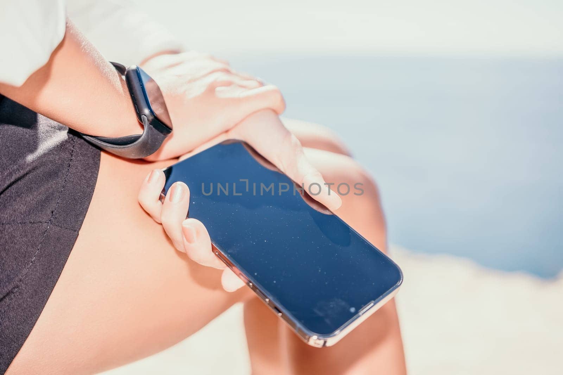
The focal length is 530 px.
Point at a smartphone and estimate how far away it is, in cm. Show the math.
Pixel: (286, 243)
Endpoints: (190, 157), (367, 316)
Size in pixels = √((367 − 190)² + (316 − 157)²) = 238 px
Physical size ≈ 13.3 cm
Depth = focal length × physical size / size in pixels = 530 × 13.3 / 238 = 29.6 cm
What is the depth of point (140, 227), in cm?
30.7
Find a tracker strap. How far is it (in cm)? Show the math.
Pixel: (130, 141)
Endpoints: (112, 62), (145, 157)
Size in pixels = √((145 − 112)² + (157 − 62)²) = 101 px
Physical size ≈ 5.7 cm
Depth = focal length × physical size / size in pixels = 530 × 5.7 / 101 = 29.9 cm
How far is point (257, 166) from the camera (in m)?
0.34
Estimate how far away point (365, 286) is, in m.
0.28
